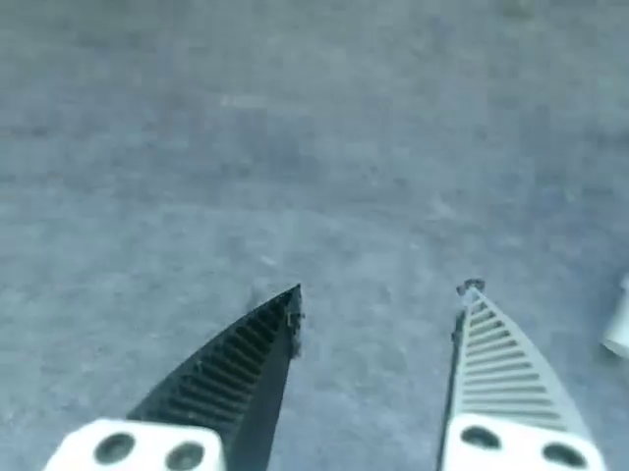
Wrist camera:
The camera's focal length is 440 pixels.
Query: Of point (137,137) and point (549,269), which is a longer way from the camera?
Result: Point (137,137).
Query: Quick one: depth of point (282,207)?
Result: Its depth is about 222 millimetres.
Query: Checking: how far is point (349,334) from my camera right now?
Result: About 217 millimetres from the camera.
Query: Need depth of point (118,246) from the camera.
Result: 248 millimetres from the camera.
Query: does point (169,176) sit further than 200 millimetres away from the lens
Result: Yes
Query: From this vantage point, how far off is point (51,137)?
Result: I'd say 257 millimetres.
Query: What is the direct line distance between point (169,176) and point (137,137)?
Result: ~29 millimetres
